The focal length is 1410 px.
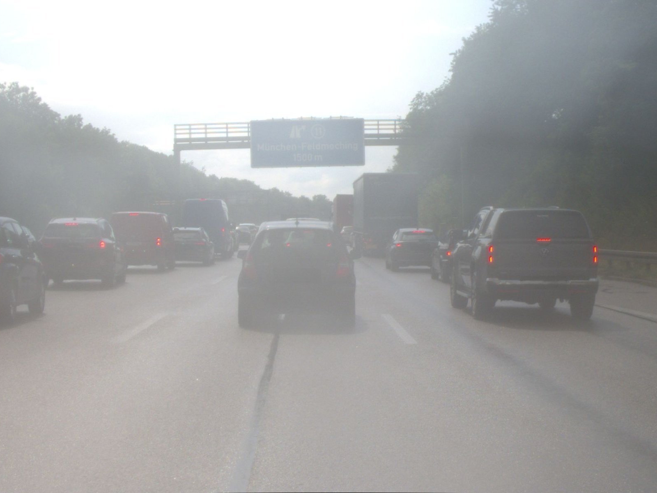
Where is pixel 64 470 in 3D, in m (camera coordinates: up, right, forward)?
(-1.37, -1.63, 8.69)

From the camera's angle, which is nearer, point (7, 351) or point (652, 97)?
point (7, 351)

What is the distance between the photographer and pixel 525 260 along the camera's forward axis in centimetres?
2138

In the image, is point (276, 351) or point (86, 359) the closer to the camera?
point (86, 359)

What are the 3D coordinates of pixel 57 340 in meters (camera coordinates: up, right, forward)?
(-1.21, -3.51, 18.19)

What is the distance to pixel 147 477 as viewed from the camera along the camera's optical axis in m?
8.48

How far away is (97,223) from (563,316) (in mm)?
14816

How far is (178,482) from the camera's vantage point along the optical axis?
8.30 meters

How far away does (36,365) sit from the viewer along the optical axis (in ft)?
49.8

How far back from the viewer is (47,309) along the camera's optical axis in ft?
77.0

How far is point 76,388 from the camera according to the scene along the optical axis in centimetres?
1308

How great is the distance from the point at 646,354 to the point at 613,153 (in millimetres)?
44318

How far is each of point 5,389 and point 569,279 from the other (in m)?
10.8

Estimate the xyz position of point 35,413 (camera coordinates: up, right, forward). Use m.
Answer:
(-1.31, -2.32, 11.14)

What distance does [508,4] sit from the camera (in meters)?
79.5

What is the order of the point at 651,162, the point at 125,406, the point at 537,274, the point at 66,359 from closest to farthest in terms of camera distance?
the point at 125,406
the point at 66,359
the point at 537,274
the point at 651,162

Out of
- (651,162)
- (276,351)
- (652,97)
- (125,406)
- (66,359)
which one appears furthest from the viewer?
(651,162)

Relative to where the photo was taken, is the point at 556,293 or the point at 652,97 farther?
the point at 652,97

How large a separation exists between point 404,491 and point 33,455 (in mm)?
2653

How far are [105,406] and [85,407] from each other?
167 mm

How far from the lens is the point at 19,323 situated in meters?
20.8

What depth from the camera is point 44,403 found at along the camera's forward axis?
1177cm

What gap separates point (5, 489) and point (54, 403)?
3.81 meters
